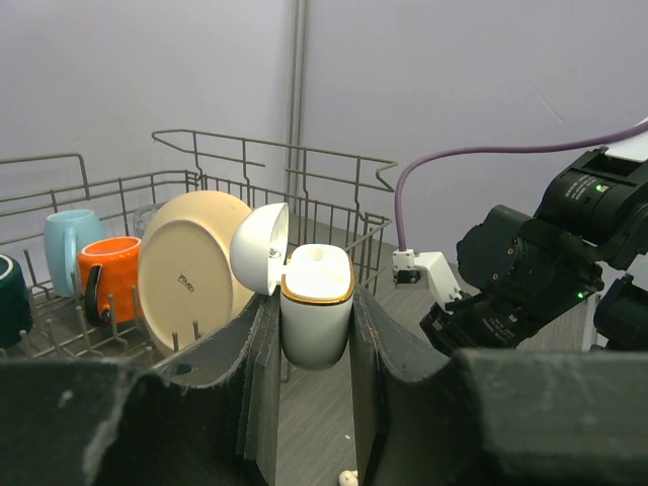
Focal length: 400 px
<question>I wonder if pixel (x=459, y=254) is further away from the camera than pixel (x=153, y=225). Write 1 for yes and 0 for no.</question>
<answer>0</answer>
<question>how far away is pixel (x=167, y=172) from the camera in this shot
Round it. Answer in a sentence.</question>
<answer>Pixel (x=167, y=172) is at a depth of 74 centimeters.</answer>
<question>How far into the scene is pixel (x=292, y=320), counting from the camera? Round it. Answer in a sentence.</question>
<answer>The distance between the lens and pixel (x=292, y=320) is 12 centimeters.</answer>
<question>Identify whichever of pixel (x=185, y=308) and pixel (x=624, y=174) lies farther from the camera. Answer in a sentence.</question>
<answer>Between pixel (x=624, y=174) and pixel (x=185, y=308), the one that lies farther from the camera is pixel (x=185, y=308).</answer>
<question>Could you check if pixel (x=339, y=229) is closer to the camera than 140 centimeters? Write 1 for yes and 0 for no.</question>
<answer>1</answer>
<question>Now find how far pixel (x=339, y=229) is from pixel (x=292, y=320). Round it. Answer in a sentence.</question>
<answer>As the crow flies, pixel (x=292, y=320) to pixel (x=339, y=229) is 86 centimeters.</answer>
